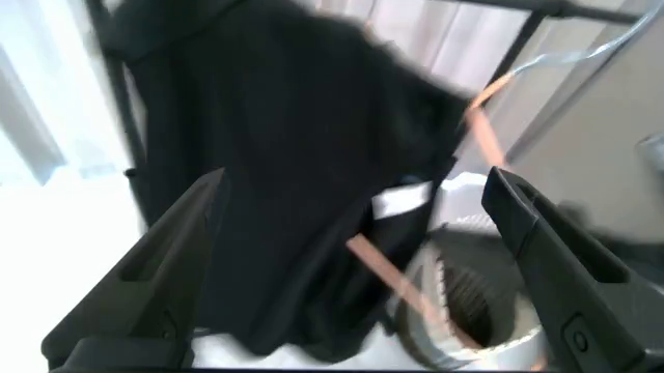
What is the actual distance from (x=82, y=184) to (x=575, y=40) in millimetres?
1996

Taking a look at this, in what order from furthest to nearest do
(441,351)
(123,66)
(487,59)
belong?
(487,59) > (441,351) > (123,66)

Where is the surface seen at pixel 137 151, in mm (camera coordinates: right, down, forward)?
(-346, -63, 604)

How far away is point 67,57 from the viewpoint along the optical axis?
955 millimetres

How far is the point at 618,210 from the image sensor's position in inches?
55.28

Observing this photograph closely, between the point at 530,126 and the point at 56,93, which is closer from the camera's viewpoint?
the point at 56,93

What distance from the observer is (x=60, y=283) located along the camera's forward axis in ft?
3.815

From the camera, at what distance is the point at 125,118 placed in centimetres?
54.6

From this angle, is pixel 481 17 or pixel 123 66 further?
pixel 481 17

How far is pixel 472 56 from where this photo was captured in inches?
48.49

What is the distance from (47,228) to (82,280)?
0.879ft

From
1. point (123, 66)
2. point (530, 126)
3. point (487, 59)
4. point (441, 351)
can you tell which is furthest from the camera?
point (530, 126)

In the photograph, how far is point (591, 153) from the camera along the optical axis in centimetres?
149.3

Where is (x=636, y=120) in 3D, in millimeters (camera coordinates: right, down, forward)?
(1227, -266, 1348)

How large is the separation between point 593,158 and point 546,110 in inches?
11.44

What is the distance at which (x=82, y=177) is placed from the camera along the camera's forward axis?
4.313 ft

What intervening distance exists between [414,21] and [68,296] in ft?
4.846

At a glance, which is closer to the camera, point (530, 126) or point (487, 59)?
point (487, 59)

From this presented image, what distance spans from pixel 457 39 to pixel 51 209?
1645mm

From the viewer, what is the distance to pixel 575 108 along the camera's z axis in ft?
5.091

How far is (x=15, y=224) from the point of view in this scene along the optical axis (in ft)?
4.069

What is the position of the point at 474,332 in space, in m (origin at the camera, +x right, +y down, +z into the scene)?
(0.542, 0.546, 1.265)

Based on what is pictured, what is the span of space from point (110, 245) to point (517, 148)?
1.899 metres
